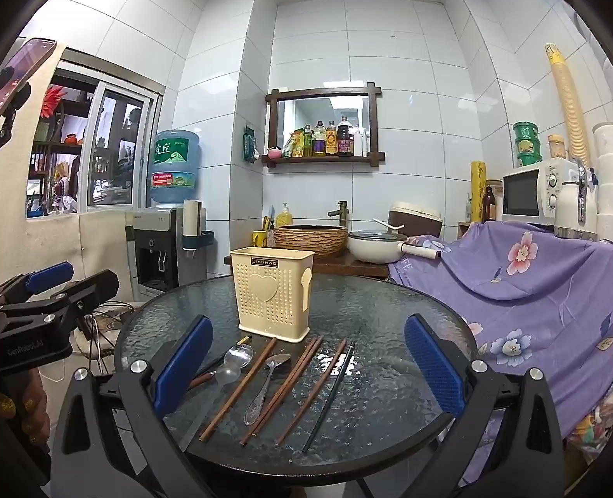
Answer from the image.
What's nearer the camera in this picture, the spot at pixel (177,396) or the spot at pixel (374,415)?
The spot at pixel (177,396).
How far is the spot at pixel (161,261) to the spot at pixel (140,308)? Answer in cm.
65.4 cm.
If I drew a straight line from the spot at pixel (177,396) to the spot at pixel (153,110), how long would it be? Answer in cm.
160.5 cm.
What depth would a depth sensor at the camera report for the spot at pixel (466,161)? Answer in cm.
120.7 cm.
By how much does the camera's distance to the spot at pixel (153,110) exceed its distance to the spot at pixel (140,308)? Answer in cm.
57.5 cm.
What distance separates the spot at pixel (466,161) from the spot at pixel (374,415)? Answer in cm.
156.2 cm.
